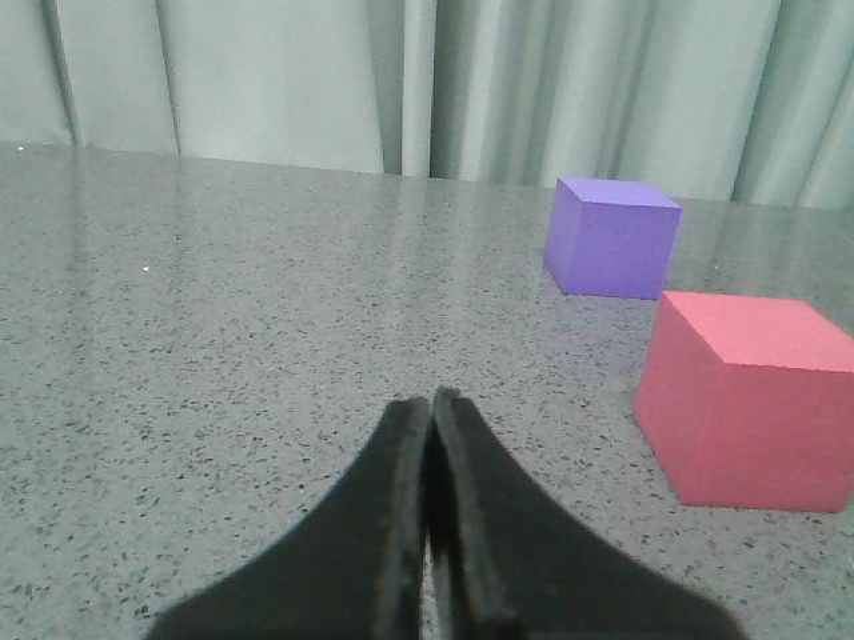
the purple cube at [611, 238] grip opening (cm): 7.9
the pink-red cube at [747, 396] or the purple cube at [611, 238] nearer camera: pink-red cube
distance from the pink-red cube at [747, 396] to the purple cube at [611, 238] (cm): 18.4
